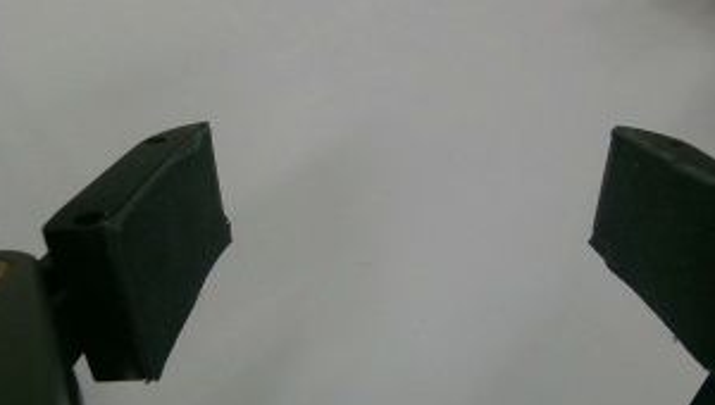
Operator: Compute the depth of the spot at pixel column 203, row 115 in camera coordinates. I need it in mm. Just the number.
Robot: 211
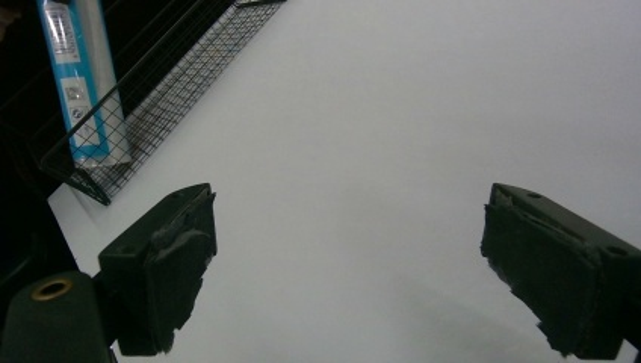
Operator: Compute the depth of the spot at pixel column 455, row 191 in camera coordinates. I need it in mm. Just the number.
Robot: 190
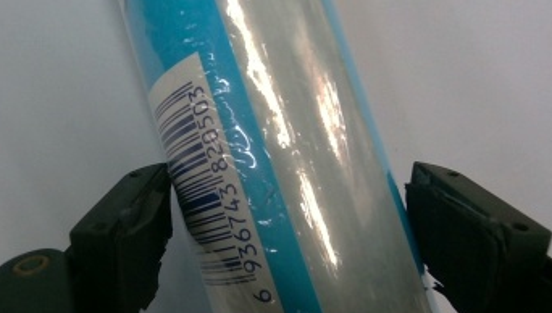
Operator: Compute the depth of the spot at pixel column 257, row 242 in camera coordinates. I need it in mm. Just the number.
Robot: 69
